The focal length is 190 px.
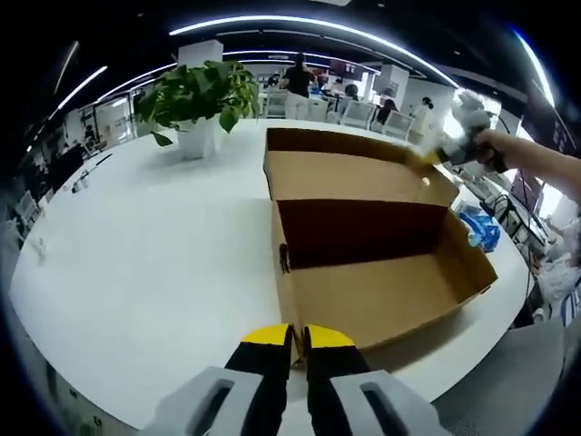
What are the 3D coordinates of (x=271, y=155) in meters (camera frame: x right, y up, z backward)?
(-0.045, 0.132, -0.288)

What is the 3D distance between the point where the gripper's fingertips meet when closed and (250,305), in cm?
10.2

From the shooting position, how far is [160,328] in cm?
16.2

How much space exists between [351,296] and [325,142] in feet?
0.83

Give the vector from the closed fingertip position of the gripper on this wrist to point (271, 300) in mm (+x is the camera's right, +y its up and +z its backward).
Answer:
(-30, -23, -91)

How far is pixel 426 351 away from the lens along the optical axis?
0.17 m

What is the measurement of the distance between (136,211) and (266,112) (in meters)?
2.99

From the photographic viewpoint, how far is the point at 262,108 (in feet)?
8.58

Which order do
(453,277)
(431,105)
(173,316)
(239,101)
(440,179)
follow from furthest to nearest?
(431,105) > (239,101) > (440,179) > (453,277) > (173,316)

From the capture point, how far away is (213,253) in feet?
0.82

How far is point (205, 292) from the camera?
208mm

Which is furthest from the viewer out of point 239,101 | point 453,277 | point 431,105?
point 431,105

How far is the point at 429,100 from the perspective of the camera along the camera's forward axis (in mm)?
2083

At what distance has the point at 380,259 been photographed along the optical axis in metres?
0.26

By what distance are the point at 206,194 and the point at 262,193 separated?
0.381 ft

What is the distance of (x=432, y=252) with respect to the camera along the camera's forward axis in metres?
0.28

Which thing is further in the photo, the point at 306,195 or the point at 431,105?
the point at 431,105

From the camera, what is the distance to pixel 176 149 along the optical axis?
0.53m

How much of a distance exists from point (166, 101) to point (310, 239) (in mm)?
452

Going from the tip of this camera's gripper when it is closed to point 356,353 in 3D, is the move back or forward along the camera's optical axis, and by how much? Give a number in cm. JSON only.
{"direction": "back", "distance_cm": 5.0}

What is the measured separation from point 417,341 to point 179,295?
0.31 meters

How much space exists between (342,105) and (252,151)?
2434mm

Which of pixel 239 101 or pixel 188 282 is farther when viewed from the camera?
pixel 239 101

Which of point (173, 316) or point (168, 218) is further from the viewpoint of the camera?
point (168, 218)

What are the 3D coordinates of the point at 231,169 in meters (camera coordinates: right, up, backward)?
(-0.166, 0.167, -0.430)

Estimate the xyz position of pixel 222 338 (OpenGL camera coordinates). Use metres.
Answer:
(-0.082, -0.108, -0.173)

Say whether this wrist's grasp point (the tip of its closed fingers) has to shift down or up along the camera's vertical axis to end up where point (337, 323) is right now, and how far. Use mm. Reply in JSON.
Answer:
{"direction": "down", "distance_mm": 43}
